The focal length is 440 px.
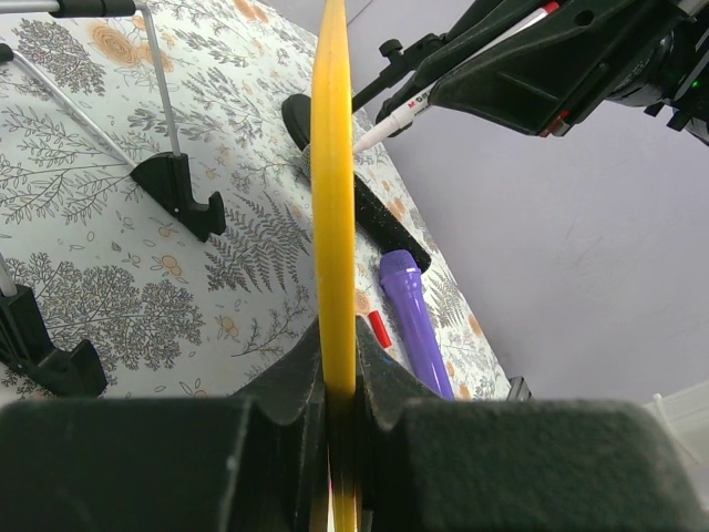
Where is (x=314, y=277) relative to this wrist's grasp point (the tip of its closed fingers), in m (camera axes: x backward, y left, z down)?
(-0.279, 0.030, -0.011)

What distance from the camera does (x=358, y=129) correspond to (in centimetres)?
72.6

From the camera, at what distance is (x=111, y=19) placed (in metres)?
0.37

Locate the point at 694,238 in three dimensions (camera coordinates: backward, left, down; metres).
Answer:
(-0.628, -0.510, -0.046)

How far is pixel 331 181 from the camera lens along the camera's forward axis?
0.07 m

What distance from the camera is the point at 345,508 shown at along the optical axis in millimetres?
100

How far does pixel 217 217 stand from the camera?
0.32 m

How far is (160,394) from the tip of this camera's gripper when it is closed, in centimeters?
16.0

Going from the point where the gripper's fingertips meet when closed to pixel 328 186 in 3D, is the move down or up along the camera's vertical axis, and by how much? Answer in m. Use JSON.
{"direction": "up", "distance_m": 0.030}

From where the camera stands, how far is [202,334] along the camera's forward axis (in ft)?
0.97

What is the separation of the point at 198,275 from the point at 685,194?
685 mm

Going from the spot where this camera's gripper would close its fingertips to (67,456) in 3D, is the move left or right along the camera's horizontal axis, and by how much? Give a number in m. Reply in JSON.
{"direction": "left", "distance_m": 0.019}

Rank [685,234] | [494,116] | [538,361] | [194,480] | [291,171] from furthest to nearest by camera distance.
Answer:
[538,361] > [685,234] > [291,171] > [494,116] > [194,480]

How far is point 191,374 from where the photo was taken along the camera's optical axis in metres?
0.28

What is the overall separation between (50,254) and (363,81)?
0.73 meters

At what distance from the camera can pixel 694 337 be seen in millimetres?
648

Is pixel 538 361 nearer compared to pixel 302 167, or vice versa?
pixel 302 167

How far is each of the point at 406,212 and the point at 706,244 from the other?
1.437 feet

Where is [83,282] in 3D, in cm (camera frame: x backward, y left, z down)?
(-24.8, 15.1, 0.7)

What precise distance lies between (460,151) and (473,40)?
0.57 metres

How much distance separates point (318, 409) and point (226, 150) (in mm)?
375

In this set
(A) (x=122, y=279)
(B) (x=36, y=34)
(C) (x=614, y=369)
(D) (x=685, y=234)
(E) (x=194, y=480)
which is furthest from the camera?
(C) (x=614, y=369)

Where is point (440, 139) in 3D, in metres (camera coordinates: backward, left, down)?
(-0.785, -0.171, -0.237)

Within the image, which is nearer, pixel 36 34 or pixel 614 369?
pixel 36 34

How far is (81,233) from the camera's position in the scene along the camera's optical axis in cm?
26.0

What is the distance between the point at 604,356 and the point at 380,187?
463 mm

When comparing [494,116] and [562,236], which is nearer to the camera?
[494,116]
